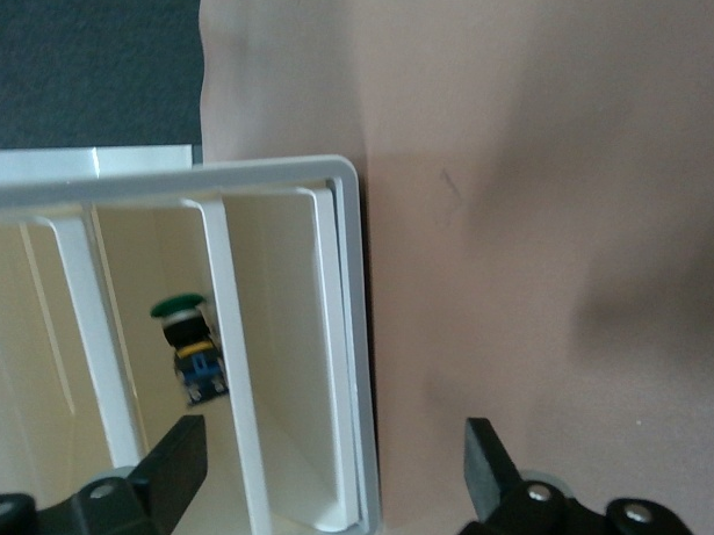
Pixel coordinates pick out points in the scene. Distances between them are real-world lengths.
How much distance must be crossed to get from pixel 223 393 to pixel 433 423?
0.151 meters

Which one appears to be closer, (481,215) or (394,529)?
(481,215)

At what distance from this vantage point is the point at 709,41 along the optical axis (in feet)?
0.387

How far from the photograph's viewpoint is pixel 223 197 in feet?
0.812

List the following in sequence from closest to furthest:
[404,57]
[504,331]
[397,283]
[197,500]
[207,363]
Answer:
1. [504,331]
2. [404,57]
3. [397,283]
4. [207,363]
5. [197,500]

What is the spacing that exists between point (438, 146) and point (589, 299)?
101 mm

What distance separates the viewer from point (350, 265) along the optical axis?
11.39 inches

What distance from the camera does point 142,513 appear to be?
0.299ft

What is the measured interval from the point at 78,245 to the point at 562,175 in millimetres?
215

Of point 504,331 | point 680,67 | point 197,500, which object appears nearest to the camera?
point 680,67

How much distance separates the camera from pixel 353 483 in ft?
1.074

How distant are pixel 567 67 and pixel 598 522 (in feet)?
0.455

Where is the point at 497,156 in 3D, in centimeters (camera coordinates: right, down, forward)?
(5.8, -4.6, 18.6)

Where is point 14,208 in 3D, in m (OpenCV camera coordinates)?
(-0.147, -0.025, 0.194)

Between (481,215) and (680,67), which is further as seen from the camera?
(481,215)

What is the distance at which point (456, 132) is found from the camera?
8.05 inches

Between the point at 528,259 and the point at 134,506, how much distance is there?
0.508 ft

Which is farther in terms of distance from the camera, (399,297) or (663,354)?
(399,297)

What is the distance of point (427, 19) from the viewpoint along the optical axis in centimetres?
21.0

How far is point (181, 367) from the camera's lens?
30.8 centimetres

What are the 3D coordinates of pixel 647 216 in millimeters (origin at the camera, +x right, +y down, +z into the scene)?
(91, -16, 138)

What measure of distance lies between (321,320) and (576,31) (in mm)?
237

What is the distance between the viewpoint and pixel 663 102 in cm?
13.0
